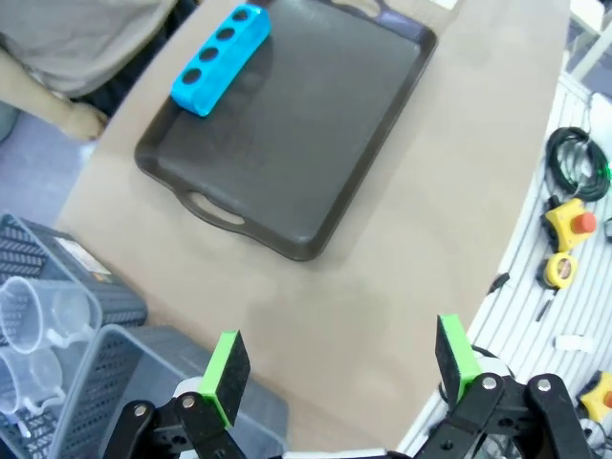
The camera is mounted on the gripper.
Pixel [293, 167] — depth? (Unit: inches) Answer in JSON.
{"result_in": 17.1}
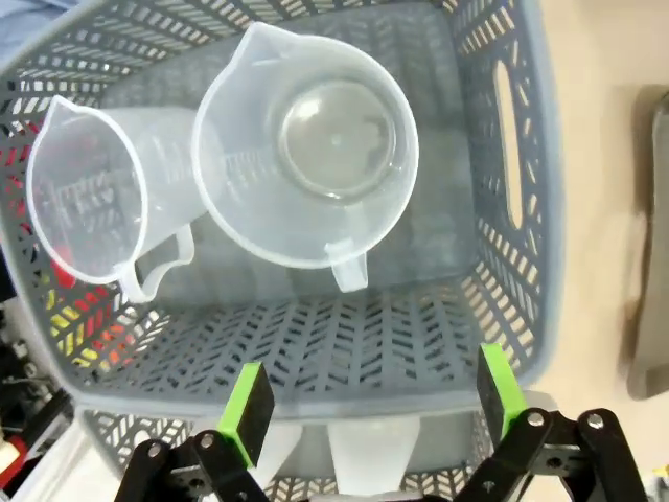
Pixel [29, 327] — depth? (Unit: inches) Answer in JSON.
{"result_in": 63.9}
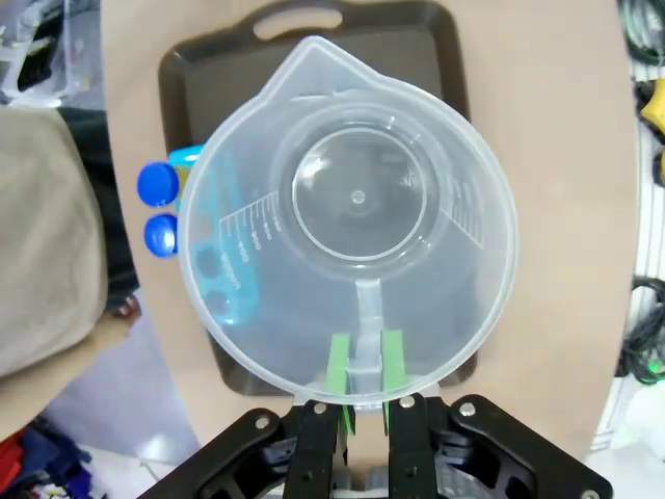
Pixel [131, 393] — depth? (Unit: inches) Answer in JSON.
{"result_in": 67.6}
